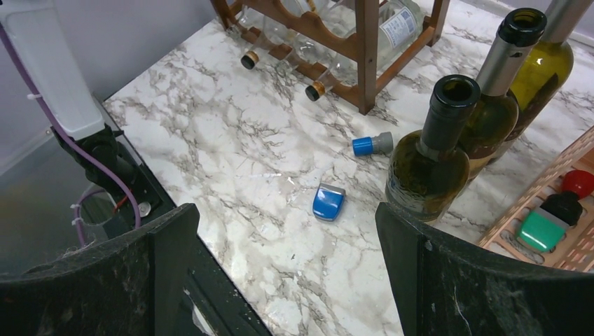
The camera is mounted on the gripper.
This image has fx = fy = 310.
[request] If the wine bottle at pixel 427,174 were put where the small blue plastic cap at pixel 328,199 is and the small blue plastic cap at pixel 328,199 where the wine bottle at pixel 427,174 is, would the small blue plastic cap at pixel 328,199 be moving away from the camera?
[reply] no
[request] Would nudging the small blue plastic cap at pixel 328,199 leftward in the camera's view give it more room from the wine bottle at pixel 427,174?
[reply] yes
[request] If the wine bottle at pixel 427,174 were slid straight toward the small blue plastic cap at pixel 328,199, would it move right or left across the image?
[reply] left
